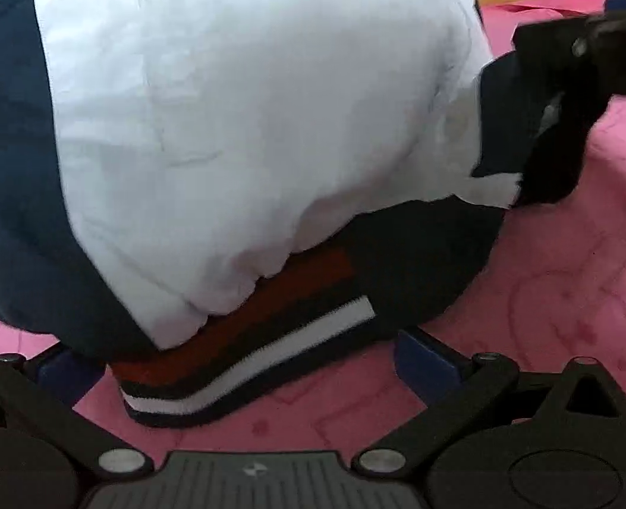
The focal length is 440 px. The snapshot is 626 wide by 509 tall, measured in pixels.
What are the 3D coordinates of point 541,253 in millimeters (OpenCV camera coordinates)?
(106, 1, 187)

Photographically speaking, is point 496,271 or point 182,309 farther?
point 496,271

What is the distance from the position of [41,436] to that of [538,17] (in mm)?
681

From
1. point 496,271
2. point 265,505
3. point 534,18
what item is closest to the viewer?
point 265,505

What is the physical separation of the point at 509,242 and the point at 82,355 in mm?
182

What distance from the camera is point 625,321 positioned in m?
0.150

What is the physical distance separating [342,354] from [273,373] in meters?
0.025

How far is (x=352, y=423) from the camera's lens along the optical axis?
0.469ft

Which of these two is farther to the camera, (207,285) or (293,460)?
(207,285)

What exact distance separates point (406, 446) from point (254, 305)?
82mm

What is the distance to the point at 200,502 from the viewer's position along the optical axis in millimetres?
52

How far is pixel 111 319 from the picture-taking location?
113 millimetres

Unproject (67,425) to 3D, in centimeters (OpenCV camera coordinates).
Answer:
(-4.1, 3.1, 6.5)

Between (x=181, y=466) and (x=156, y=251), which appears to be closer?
(x=181, y=466)

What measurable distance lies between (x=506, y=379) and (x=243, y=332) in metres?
0.084

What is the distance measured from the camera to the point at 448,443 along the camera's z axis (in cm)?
7.0

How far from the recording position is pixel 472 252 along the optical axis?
0.159m

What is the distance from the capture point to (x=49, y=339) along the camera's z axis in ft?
0.615

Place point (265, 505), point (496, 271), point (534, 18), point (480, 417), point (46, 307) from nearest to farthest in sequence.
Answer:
point (265, 505) < point (480, 417) < point (46, 307) < point (496, 271) < point (534, 18)

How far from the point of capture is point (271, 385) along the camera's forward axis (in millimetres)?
151

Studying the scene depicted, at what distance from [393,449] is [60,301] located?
96mm

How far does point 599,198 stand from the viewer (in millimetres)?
210

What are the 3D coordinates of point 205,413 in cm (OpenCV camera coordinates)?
(-3.5, 5.5, 14.2)
